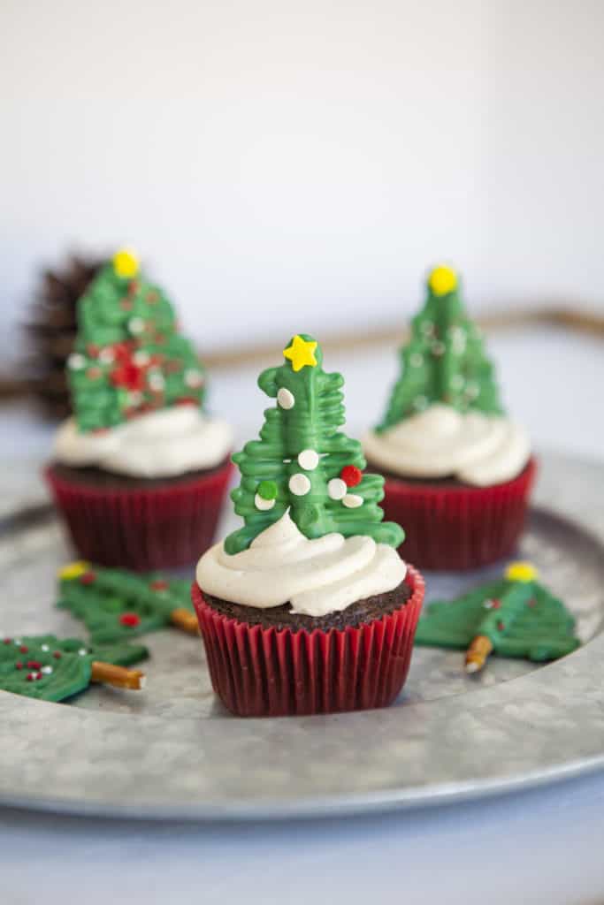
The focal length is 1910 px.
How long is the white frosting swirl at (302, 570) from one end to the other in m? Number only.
0.061

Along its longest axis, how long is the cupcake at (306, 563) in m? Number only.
0.112

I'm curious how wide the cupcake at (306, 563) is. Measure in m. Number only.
0.063

